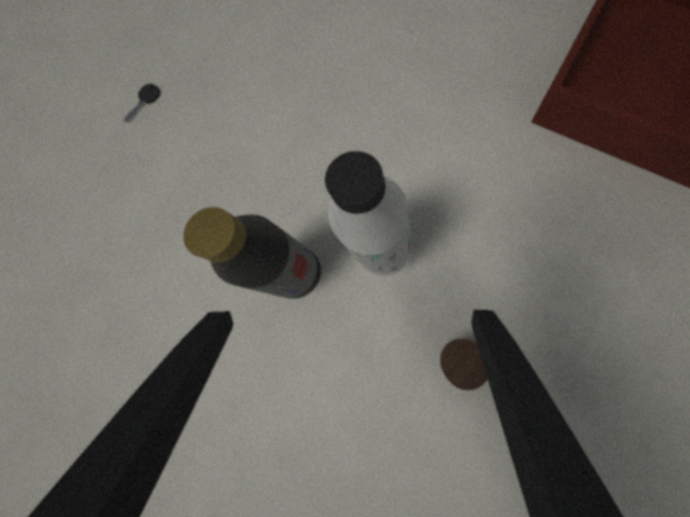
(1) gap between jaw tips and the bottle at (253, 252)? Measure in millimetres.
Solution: 115 millimetres
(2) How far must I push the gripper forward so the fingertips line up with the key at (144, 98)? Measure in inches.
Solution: 13.0 inches
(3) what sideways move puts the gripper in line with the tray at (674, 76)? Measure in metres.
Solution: right 0.306 metres
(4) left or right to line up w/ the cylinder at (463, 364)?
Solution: right
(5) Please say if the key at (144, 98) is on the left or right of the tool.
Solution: left
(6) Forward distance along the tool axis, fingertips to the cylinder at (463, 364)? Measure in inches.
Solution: 3.4 inches
